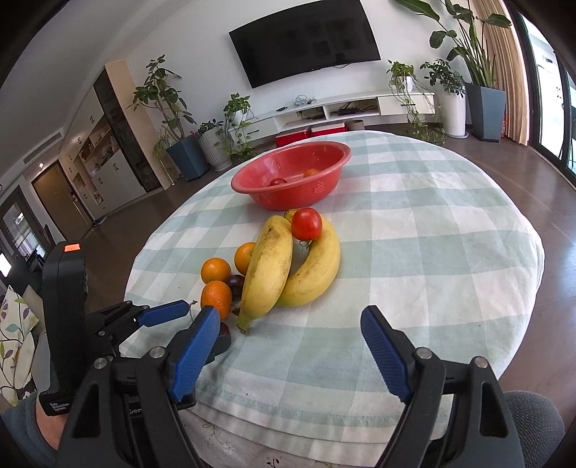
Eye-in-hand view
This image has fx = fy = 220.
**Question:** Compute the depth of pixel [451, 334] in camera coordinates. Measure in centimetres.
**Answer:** 12.6 centimetres

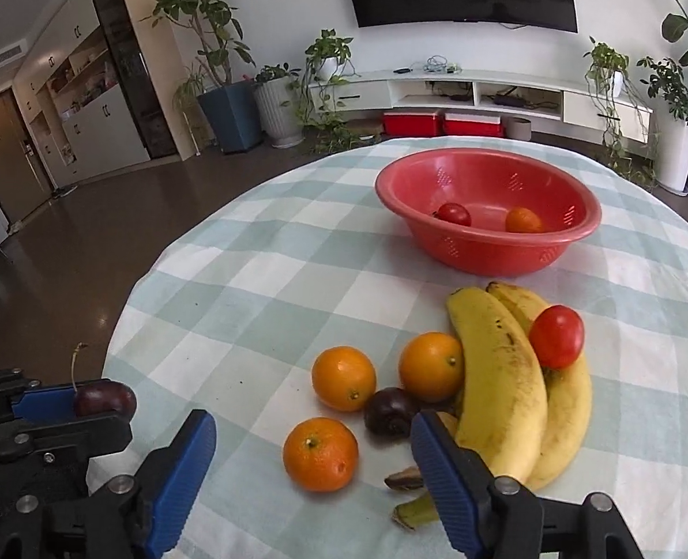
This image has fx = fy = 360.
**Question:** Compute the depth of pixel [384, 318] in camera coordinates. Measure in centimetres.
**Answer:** 23.4 centimetres

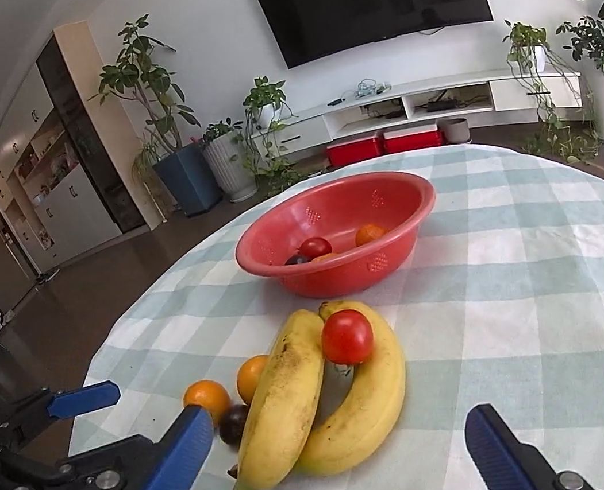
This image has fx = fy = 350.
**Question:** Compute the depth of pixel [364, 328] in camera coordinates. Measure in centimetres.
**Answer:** 19.0 centimetres

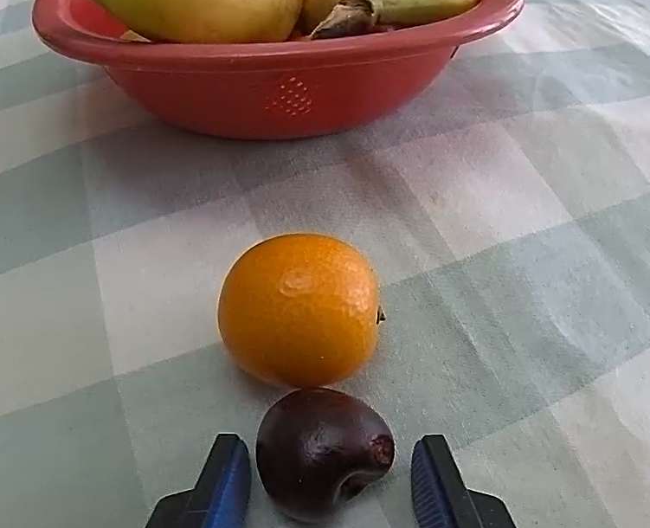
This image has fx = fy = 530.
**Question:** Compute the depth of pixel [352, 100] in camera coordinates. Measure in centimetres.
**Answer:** 17.5 centimetres

